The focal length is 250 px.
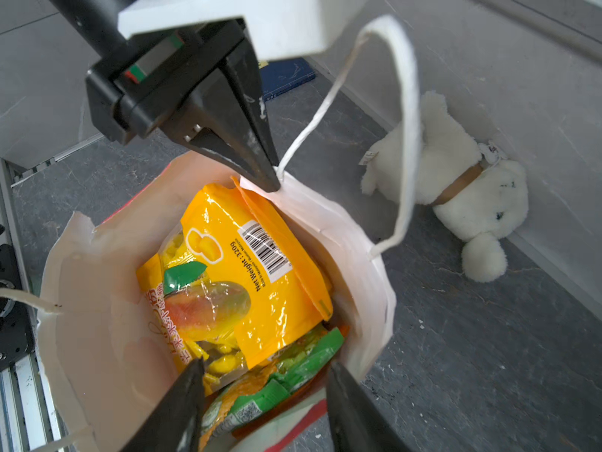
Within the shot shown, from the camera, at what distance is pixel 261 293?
181 millimetres

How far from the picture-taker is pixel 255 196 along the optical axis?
0.195 metres

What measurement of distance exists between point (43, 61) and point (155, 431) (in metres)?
0.676

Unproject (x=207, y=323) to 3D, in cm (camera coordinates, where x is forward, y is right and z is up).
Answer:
(19.5, -7.6, -7.4)

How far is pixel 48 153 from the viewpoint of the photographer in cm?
51.5

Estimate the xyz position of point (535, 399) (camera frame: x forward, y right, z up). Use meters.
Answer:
(0.374, 0.299, -0.211)

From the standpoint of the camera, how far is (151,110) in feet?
0.328

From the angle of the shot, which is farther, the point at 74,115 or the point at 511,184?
the point at 74,115

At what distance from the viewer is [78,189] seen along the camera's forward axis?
0.443 m

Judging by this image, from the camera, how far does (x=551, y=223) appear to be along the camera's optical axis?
44.6 cm

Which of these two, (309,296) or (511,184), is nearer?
(309,296)

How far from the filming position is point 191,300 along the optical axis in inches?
7.85

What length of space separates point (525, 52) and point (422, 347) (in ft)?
1.266

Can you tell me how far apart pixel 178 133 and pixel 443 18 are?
45.4cm

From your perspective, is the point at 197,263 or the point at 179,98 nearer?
the point at 179,98

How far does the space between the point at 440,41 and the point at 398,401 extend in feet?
1.644

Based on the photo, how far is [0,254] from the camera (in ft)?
1.206

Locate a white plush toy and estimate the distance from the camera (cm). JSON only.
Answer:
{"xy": [468, 184], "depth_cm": 40.8}

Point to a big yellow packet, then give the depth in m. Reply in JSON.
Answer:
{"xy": [253, 274], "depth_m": 0.183}
